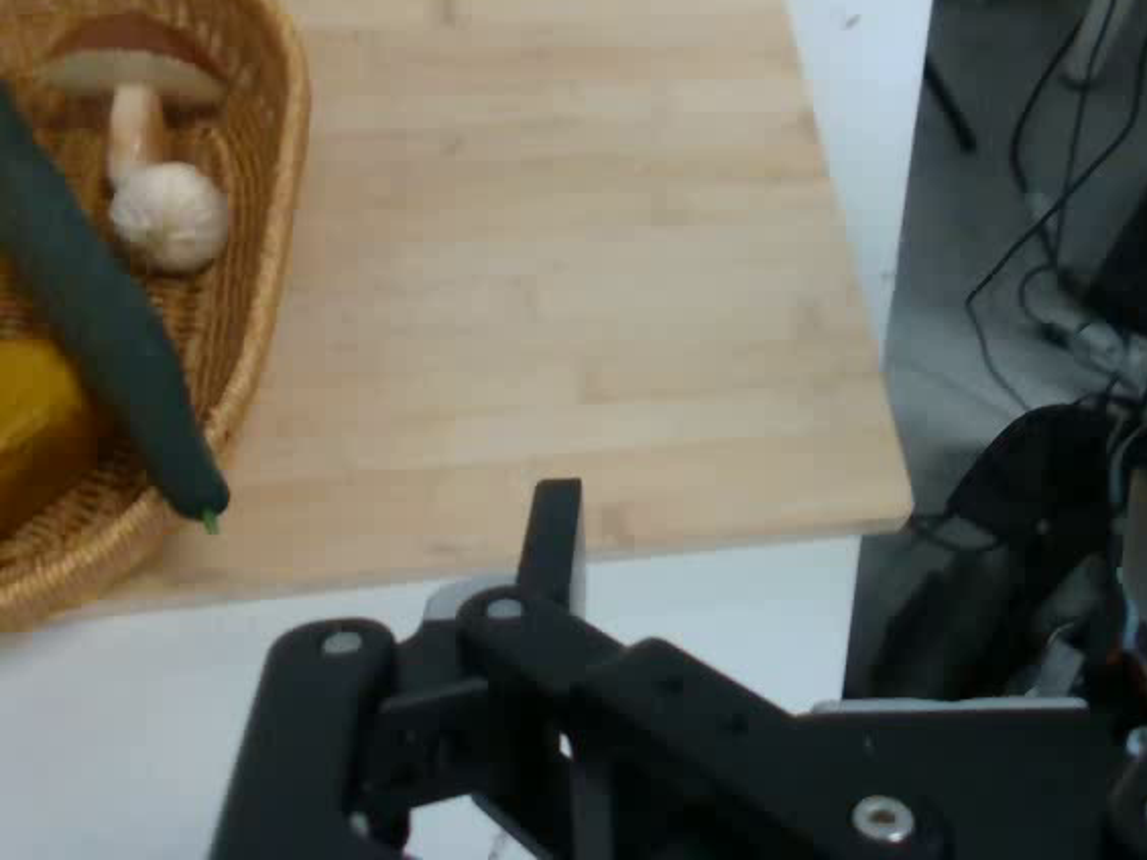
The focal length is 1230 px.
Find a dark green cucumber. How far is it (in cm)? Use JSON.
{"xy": [102, 316], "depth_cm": 47.4}
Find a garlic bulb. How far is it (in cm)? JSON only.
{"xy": [169, 214], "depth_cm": 54.1}
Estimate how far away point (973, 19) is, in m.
1.927
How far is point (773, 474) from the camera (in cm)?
55.2
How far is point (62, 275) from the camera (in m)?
0.496
